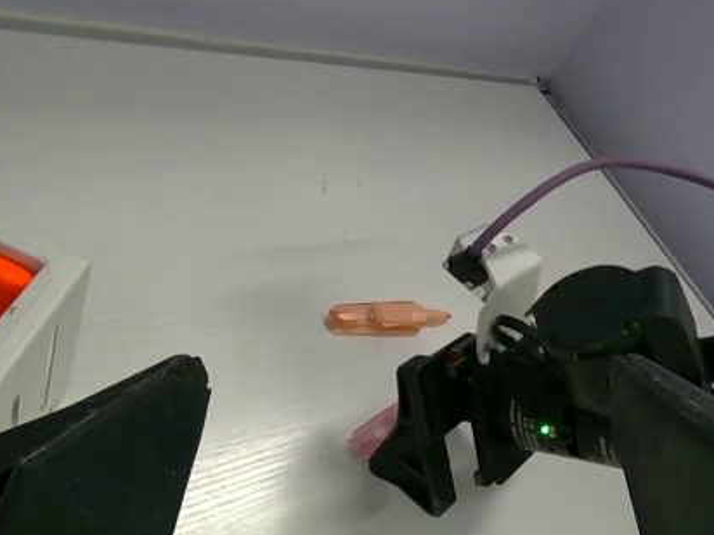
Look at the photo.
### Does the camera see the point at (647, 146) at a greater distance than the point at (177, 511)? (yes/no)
Yes.

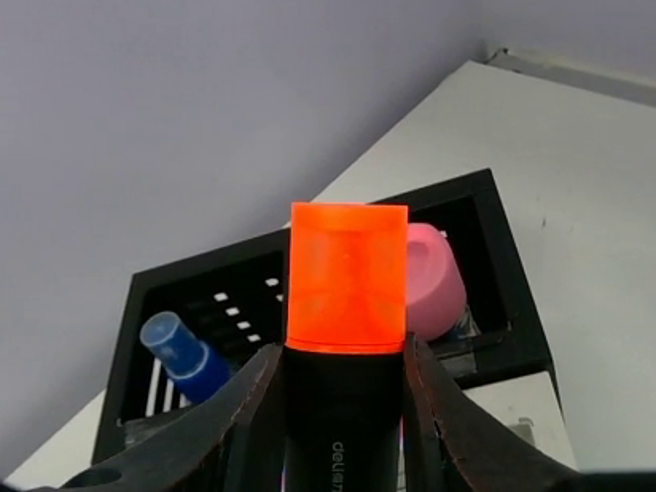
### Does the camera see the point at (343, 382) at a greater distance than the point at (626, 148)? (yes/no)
No.

